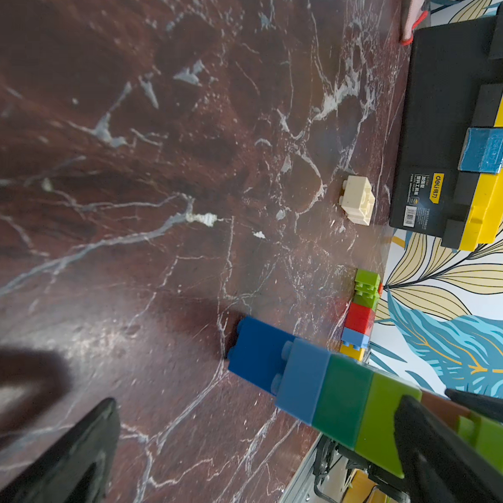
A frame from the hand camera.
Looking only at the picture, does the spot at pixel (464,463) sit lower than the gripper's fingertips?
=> Yes.
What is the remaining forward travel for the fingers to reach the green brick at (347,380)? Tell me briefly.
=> Still 1.0 inches.
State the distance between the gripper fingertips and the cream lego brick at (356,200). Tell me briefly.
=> 9.4 inches, roughly.
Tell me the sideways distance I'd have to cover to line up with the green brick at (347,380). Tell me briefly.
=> Just about 1.6 inches to the right.
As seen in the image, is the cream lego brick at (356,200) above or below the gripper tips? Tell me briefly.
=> The cream lego brick at (356,200) appears above the gripper tips in the image.
